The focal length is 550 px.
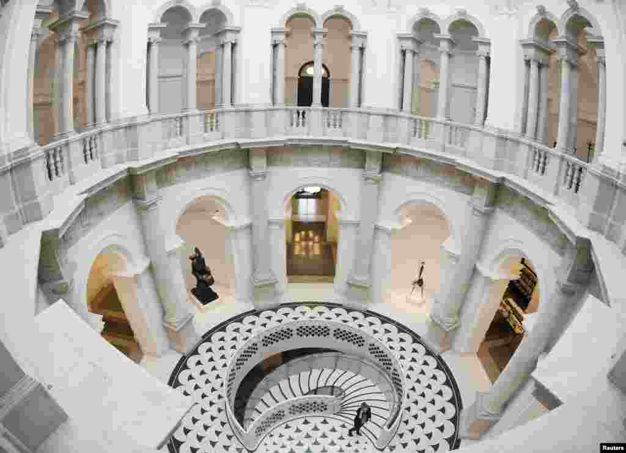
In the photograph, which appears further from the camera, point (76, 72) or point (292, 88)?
point (292, 88)

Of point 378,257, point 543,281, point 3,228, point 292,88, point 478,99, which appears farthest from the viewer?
point 292,88

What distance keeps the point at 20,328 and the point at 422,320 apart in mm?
14299

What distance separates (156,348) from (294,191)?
6.63 meters

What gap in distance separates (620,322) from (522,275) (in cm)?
1392

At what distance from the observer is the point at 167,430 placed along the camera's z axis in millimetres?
5387

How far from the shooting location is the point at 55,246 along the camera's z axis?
32.4 feet

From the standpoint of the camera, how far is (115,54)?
13.8 m

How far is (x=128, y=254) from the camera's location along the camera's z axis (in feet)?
49.0

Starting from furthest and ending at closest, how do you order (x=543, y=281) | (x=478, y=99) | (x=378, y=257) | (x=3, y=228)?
(x=378, y=257) > (x=478, y=99) > (x=543, y=281) > (x=3, y=228)

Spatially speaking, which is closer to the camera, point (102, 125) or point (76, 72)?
point (102, 125)

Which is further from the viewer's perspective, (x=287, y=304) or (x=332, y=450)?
(x=287, y=304)

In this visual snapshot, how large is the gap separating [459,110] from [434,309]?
7811 millimetres

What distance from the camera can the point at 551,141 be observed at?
2111 centimetres

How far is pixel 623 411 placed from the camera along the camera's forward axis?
17.0ft

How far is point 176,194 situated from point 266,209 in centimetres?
328

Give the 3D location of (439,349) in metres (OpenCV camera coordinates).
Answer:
(3.94, 3.85, 17.09)

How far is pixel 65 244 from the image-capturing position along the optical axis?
11.8 metres

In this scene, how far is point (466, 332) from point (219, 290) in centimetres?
887

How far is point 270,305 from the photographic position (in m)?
18.9

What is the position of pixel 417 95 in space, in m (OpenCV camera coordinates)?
(3.41, -4.29, 17.95)

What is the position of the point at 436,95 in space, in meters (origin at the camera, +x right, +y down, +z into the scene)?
(5.13, -5.48, 22.84)

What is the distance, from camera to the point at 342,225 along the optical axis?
18.7 m
